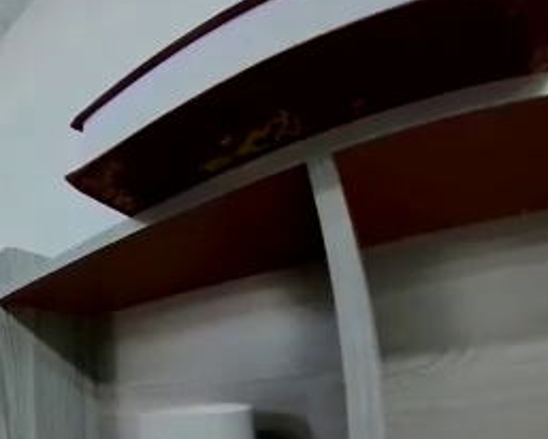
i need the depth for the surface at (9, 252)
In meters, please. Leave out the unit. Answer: 0.264
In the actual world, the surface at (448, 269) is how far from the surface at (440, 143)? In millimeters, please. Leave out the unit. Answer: 116
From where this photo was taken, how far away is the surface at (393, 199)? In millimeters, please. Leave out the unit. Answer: 193
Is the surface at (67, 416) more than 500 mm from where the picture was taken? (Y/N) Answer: N
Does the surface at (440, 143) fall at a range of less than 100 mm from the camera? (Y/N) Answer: N
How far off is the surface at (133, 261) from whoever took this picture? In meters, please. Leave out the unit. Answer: 0.214
